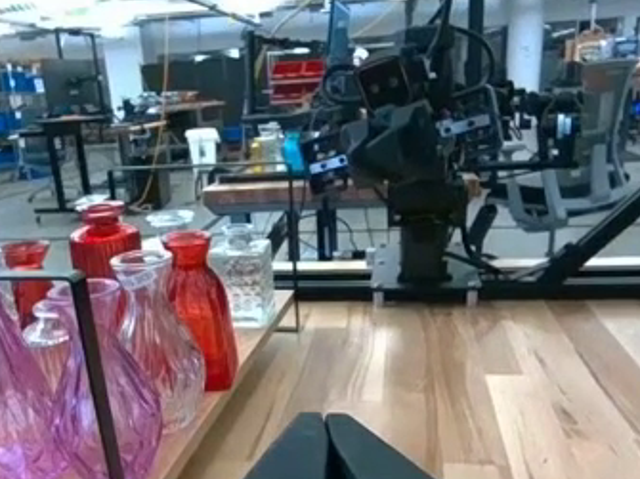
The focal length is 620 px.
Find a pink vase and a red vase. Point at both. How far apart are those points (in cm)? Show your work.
Pink vase: at (130, 392), depth ≈ 33.2 cm
Red vase: at (195, 287), depth ≈ 43.0 cm
Gap across the image ≈ 6.7 cm
Depth gap = 43.0 − 33.2 = 9.8 cm
Straight-line distance = √(gap across the image² + depth gap²) = √(6.7² + 9.8²) = 11.9 cm
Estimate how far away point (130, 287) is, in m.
0.359
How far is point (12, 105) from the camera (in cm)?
444.0
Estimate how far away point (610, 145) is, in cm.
294.9
